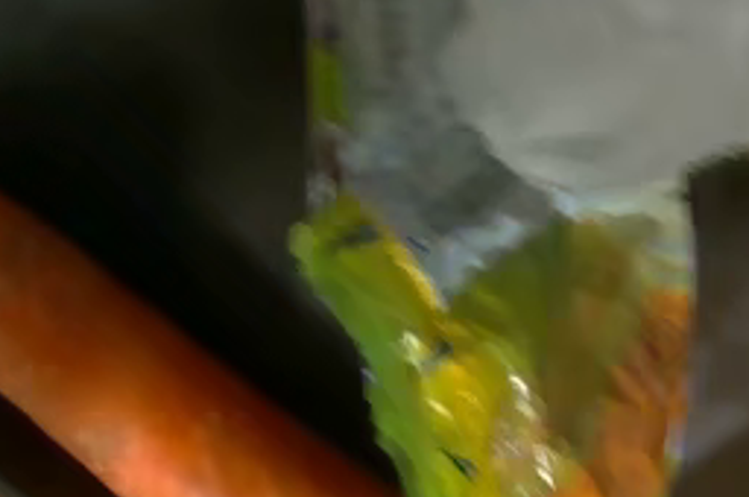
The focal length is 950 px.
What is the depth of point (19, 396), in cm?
11.6
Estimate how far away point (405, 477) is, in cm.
11.8
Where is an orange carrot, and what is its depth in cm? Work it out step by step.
Position in the image: (229, 477)
Endpoints: (83, 463), (183, 334)
Size in the image = sqrt((183 - 83)**2 + (463 - 334)**2) = 163 px
Real size ~ 2.1 cm
Distance from the camera = focal length * real size / size in the image = 950 * 2.1 / 163 = 12.2 cm
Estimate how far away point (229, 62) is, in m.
0.122
